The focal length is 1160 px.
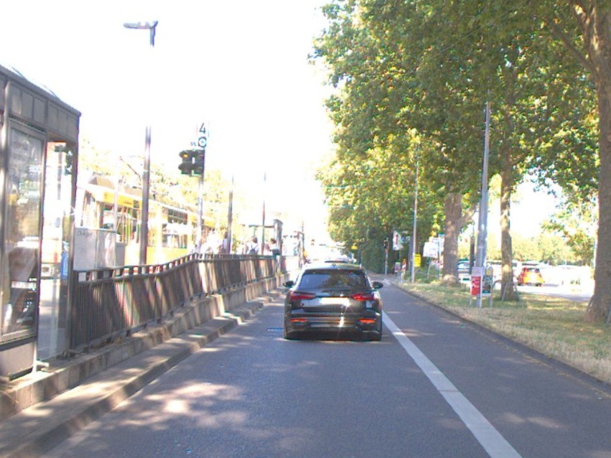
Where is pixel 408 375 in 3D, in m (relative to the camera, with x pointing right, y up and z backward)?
(1.34, -1.82, -15.10)

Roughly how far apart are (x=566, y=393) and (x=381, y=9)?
1905 cm

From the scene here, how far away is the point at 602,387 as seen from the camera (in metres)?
13.9

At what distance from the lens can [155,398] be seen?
40.2ft

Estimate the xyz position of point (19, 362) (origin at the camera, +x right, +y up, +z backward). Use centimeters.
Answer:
(-260, -116, -1064)

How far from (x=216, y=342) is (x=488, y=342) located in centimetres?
510

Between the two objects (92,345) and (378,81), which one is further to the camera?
(378,81)

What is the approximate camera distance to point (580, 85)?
3316cm

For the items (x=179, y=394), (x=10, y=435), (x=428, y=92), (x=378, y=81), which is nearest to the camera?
(x=10, y=435)

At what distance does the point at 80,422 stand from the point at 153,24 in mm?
9545

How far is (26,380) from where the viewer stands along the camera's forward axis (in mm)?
10506

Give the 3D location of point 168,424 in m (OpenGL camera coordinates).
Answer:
(-1.23, -1.68, -10.49)

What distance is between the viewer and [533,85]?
4003 cm

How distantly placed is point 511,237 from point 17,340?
34.3 metres

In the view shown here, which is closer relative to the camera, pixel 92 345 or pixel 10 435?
pixel 10 435

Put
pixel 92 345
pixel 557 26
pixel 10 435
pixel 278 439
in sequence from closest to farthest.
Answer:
pixel 10 435, pixel 278 439, pixel 92 345, pixel 557 26

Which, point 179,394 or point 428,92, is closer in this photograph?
point 179,394

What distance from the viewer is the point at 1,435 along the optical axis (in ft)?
28.7

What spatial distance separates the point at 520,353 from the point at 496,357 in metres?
0.71

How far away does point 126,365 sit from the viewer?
46.8 feet

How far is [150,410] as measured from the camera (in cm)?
1146

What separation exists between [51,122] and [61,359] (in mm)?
2482

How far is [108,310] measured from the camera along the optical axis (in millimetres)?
14658
